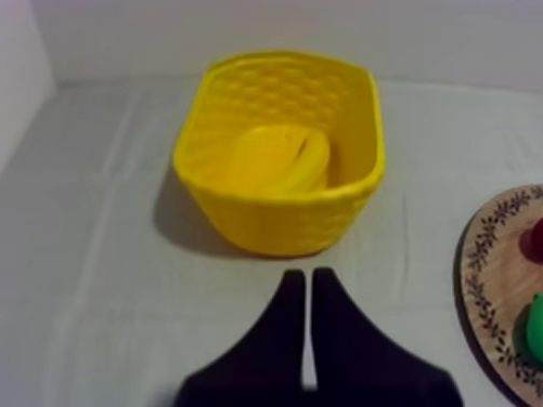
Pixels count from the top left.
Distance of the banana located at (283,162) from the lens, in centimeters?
about 51.1 cm
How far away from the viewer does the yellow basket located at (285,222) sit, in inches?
about 14.8 in
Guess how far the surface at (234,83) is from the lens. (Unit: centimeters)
about 49.5 cm
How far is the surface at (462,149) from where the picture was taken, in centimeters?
about 54.4 cm
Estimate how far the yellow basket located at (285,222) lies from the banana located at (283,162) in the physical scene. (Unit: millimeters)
about 151 mm
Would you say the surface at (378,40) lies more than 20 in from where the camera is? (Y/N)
Y
